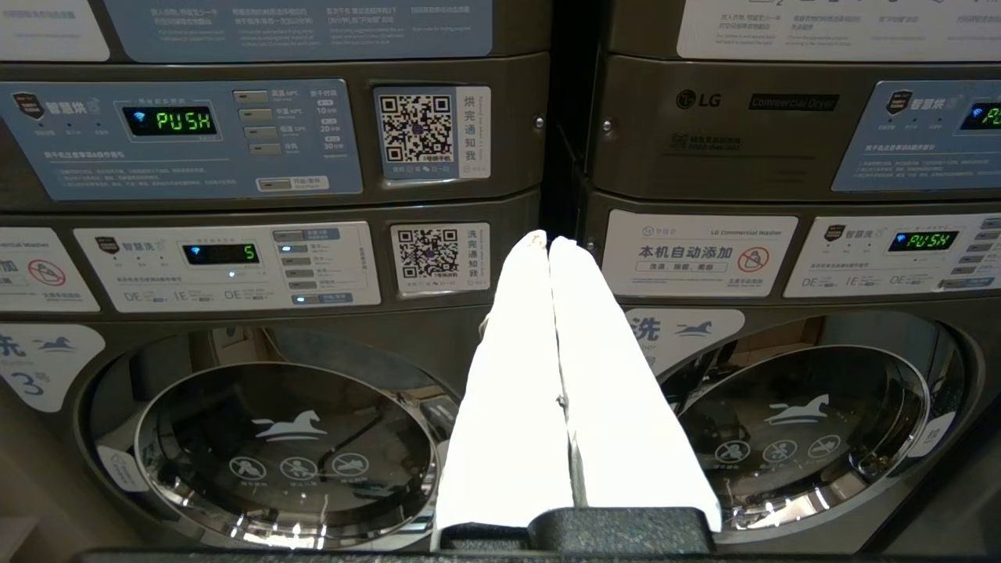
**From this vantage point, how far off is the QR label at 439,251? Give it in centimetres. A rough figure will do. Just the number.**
55

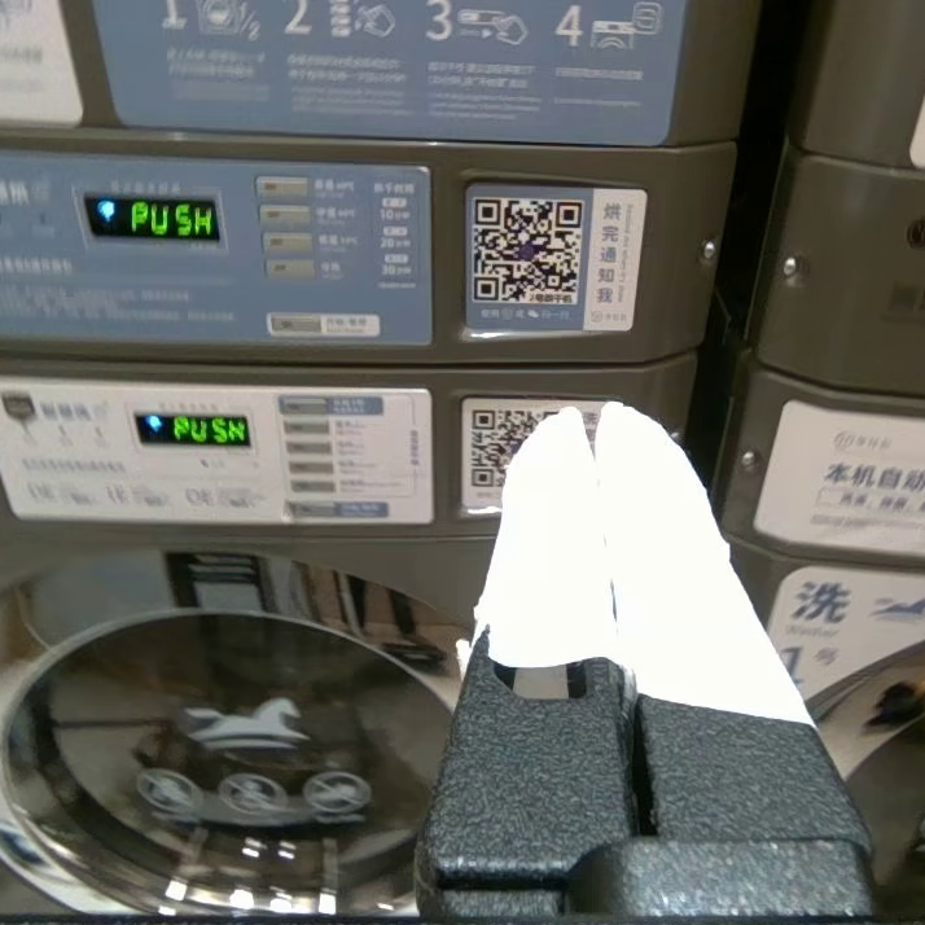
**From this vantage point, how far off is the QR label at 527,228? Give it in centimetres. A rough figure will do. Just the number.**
48

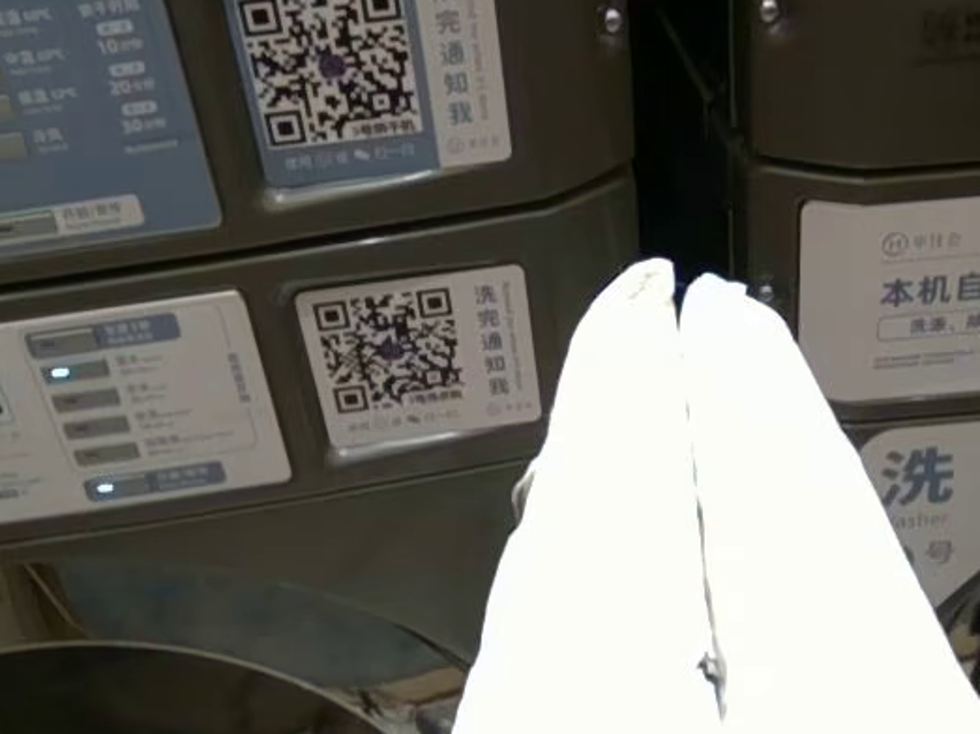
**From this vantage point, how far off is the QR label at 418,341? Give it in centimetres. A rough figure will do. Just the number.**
56

